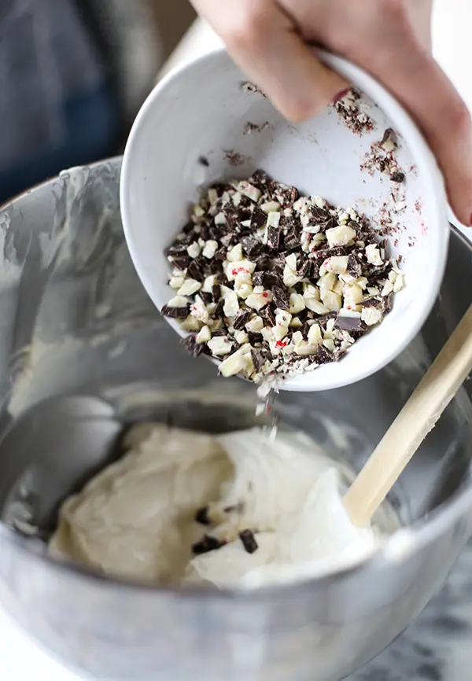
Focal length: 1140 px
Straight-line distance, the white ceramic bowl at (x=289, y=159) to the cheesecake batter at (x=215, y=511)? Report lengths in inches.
~6.6in.
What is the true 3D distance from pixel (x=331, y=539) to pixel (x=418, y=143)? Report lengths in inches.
~7.0in.
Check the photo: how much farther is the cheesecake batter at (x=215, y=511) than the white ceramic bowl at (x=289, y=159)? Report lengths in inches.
~2.8in.
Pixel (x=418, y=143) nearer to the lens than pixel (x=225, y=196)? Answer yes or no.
Yes.
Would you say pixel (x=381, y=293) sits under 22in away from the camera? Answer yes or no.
Yes.
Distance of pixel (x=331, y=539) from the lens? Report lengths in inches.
~18.8in.
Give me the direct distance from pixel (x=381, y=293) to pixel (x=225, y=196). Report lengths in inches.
~3.1in.
